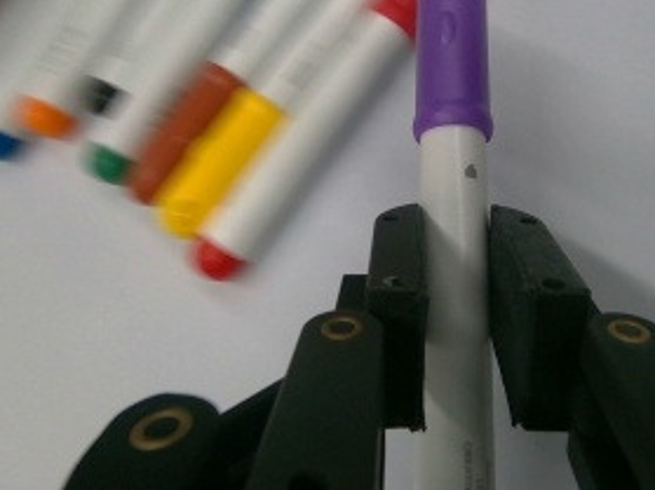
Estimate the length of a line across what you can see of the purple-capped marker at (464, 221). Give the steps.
Real size: about 1.2 cm
Endpoints: (426, 221), (489, 221)
Size in the image = 489 - 426 = 63 px
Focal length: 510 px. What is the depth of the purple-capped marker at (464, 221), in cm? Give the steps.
Depth = focal length * real size / size in the image = 510 * 1.2 / 63 = 9.7 cm
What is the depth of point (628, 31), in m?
0.156
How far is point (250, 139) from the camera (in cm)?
15.0
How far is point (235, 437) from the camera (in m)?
0.061
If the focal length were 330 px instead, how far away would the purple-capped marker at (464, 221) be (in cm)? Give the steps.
Depth = focal length * real size / size in the image = 330 * 1.2 / 63 = 6.3 cm
